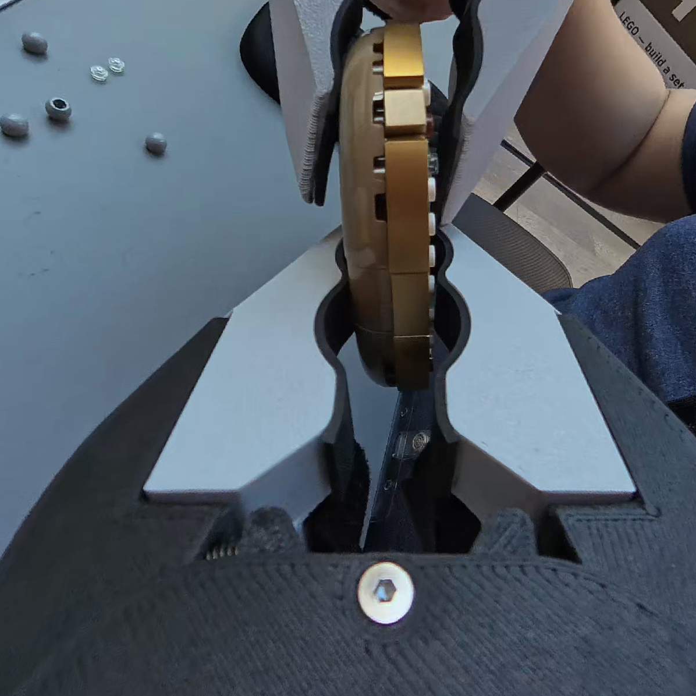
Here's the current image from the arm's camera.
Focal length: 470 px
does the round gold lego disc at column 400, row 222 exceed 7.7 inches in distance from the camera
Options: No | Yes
No
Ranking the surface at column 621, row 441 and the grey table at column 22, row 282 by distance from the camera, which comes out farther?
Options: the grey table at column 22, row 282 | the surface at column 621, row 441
the grey table at column 22, row 282
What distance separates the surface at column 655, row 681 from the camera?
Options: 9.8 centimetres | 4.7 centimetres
4.7 centimetres
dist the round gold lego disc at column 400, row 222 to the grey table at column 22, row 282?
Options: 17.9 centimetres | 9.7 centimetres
17.9 centimetres
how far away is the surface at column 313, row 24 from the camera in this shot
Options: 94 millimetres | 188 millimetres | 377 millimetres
94 millimetres
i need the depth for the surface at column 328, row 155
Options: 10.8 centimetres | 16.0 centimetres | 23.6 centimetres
10.8 centimetres
